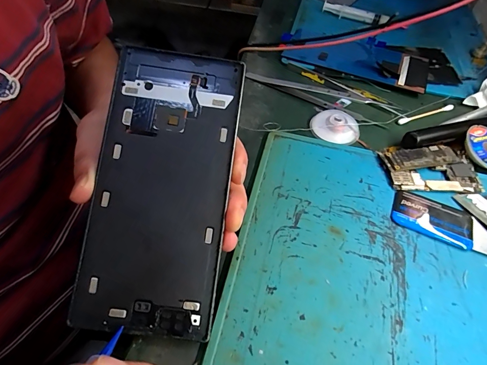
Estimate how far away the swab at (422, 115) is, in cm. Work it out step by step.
Edge pixels: (397, 123), (454, 106)
Real span parallel to the image plane ≈ 6.0 cm
Span in the image = √((454 - 397)² + (123 - 106)²) = 59 px
Focal length ≈ 310 px
Depth = focal length · real span / span in the image = 310 · 6.0 / 59 = 31.5 cm
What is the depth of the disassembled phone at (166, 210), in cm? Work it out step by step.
Edge pixels: (176, 52), (137, 334)
Real span parallel to the image plane ≈ 16.4 cm
Span in the image = √((176 - 137)² + (334 - 52)²) = 285 px
Depth = focal length · real span / span in the image = 310 · 16.4 / 285 = 17.8 cm
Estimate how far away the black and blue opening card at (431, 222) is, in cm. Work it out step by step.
Edge pixels: (392, 204), (472, 234)
Real span parallel to the image plane ≈ 6.3 cm
Span in the image = √((472 - 392)² + (234 - 204)²) = 85 px
Depth = focal length · real span / span in the image = 310 · 6.3 / 85 = 23.0 cm
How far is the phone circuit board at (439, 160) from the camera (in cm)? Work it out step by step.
Edge pixels: (377, 152), (483, 191)
Real span parallel to the image plane ≈ 9.4 cm
Span in the image = √((483 - 377)² + (191 - 152)²) = 113 px
Depth = focal length · real span / span in the image = 310 · 9.4 / 113 = 25.8 cm
